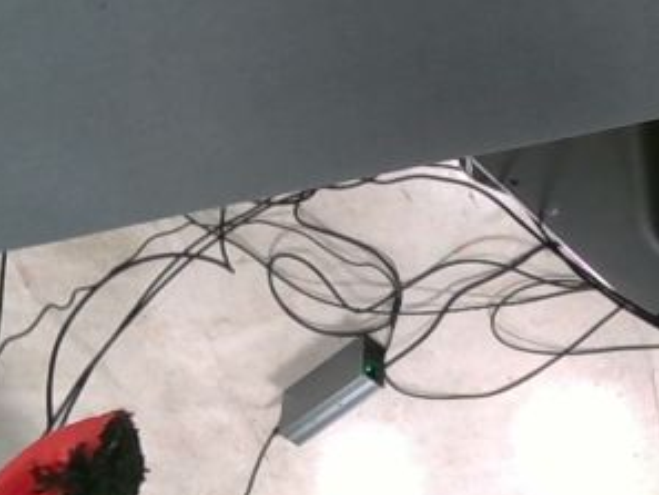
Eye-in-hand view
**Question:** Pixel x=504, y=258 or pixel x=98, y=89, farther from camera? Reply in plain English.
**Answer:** Of the pair pixel x=504, y=258 and pixel x=98, y=89, the one farther out is pixel x=504, y=258.

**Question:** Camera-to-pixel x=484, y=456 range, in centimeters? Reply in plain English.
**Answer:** Pixel x=484, y=456 has a depth from the camera of 163.3 cm.

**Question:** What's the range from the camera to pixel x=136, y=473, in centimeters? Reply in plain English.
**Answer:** Measured from the camera, pixel x=136, y=473 is 9.5 cm away.

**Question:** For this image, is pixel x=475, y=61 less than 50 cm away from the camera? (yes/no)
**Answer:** Yes.

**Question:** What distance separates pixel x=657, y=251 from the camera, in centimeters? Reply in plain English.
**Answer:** Seen from the camera, pixel x=657, y=251 lies at a depth of 94.0 cm.

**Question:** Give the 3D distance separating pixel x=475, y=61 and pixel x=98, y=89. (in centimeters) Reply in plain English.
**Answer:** The segment joining pixel x=475, y=61 and pixel x=98, y=89 has a length of 9.9 cm.

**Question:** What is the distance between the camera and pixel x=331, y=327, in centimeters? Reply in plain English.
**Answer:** The distance from the camera to pixel x=331, y=327 is 147.0 cm.

